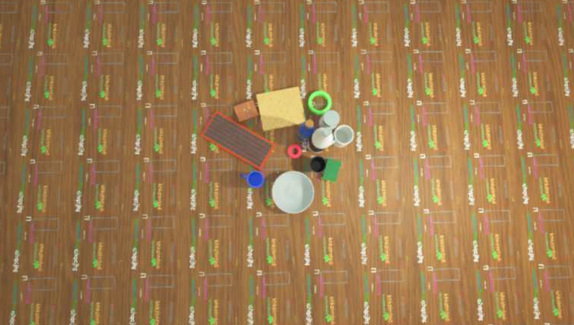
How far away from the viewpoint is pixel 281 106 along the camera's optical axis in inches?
57.30

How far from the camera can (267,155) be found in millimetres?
1439

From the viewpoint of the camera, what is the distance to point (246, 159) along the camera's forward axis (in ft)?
4.693

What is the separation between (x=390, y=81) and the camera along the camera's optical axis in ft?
4.963

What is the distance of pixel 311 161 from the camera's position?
4.600 ft

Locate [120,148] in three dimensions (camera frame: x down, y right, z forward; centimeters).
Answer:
(-6.1, -72.0, 142.7)

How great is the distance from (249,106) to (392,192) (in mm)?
724

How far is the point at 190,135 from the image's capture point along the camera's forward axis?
1.446 meters

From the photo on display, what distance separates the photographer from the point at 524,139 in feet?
4.968

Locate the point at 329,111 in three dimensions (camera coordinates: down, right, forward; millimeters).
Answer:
(-210, 173, 1373)

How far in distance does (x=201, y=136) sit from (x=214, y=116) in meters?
0.102

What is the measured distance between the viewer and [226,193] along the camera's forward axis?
4.687 feet

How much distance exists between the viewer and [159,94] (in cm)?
145.8

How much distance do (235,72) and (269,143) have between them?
13.97 inches

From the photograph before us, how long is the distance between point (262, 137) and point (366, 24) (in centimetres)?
71.2

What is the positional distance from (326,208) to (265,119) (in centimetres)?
46.8

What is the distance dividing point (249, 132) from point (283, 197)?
0.318 metres

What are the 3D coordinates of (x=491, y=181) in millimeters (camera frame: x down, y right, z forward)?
(84, 900, 1488)
